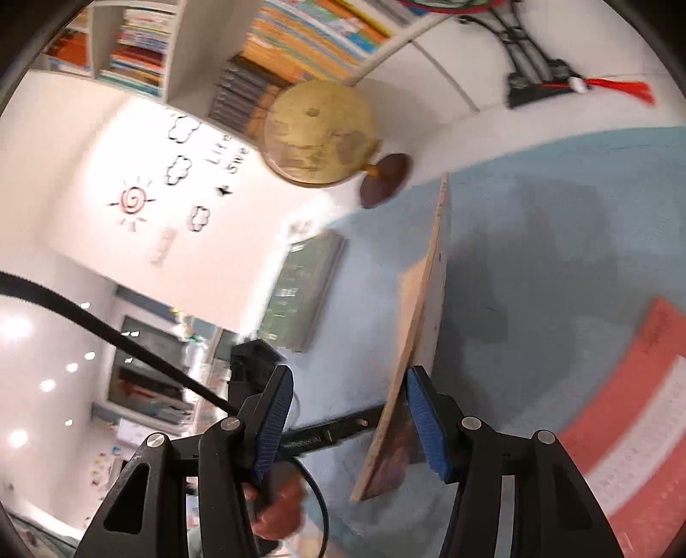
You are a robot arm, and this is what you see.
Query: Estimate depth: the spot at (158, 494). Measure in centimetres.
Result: 4.1 centimetres
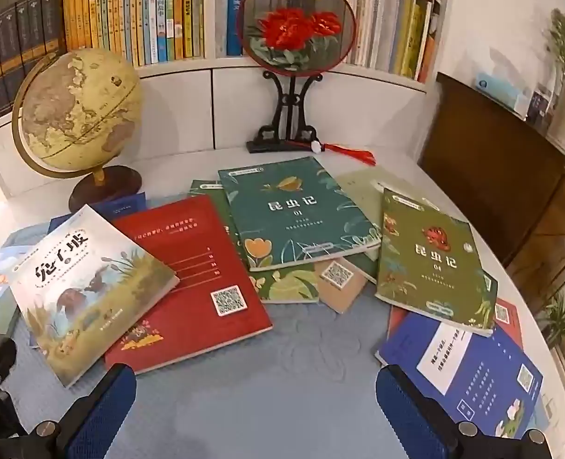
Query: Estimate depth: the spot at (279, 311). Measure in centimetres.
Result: 28.6 centimetres
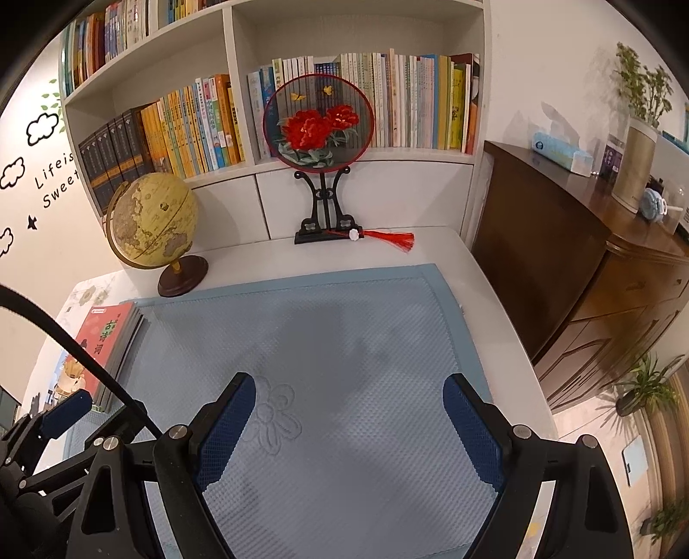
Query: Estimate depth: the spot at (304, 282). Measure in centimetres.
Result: 49.1 centimetres
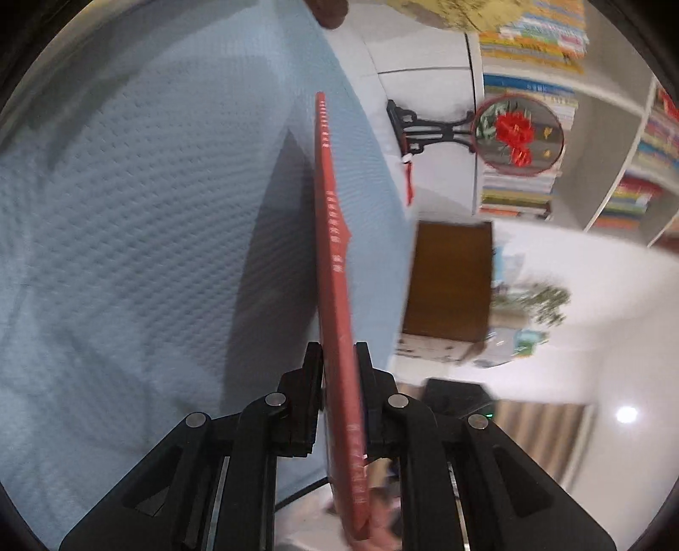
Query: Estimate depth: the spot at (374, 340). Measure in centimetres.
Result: 42.2 centimetres
